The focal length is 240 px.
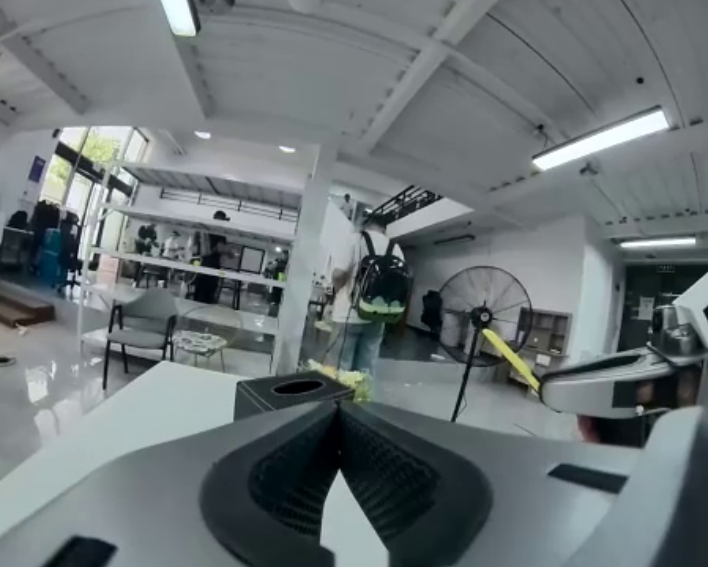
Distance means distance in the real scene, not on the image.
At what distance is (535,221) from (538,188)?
1283mm

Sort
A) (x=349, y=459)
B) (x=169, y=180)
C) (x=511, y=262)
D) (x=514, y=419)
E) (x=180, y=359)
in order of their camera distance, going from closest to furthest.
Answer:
1. (x=349, y=459)
2. (x=180, y=359)
3. (x=169, y=180)
4. (x=514, y=419)
5. (x=511, y=262)

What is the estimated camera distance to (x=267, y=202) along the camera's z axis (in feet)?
7.918

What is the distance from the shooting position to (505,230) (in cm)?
416.6

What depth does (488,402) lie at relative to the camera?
2.659 meters

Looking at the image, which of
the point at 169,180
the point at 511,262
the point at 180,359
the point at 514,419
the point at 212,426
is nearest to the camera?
the point at 212,426

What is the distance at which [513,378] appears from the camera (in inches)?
139.86

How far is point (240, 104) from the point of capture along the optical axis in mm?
2136

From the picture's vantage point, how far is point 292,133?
240.4cm

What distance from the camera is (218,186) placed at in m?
2.050

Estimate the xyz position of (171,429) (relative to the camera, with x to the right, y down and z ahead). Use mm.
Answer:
(-316, 257, 309)

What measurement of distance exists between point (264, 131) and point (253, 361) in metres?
2.553

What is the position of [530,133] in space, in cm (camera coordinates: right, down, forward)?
(176.3, -148.3, 184.9)

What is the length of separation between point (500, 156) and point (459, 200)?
0.902 metres

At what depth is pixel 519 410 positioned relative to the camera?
2467mm

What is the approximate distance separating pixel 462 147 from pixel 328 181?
63.02 inches

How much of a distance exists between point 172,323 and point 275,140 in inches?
89.90

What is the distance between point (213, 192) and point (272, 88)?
1.251 metres

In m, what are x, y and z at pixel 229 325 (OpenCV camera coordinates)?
(-1.004, 0.340, 1.762)

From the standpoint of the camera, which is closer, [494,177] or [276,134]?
[276,134]

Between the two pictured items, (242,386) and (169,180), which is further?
(169,180)

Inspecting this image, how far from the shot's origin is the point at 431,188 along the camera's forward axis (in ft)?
9.950
